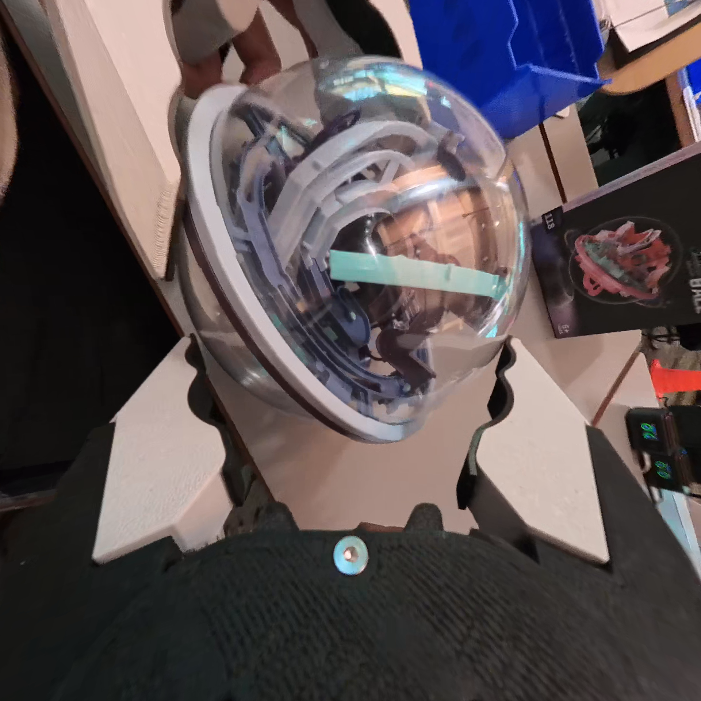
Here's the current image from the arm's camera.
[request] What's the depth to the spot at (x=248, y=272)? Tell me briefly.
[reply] It's 3.1 in away.
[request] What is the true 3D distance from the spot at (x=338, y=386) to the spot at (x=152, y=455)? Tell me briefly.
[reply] It comes to 1.9 in.
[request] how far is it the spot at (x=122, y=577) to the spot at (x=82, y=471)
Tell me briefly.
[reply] Approximately 1.2 in.
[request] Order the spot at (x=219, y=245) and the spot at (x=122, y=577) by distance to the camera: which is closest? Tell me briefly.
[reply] The spot at (x=122, y=577) is nearer.
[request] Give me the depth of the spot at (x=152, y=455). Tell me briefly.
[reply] Roughly 2.8 in.
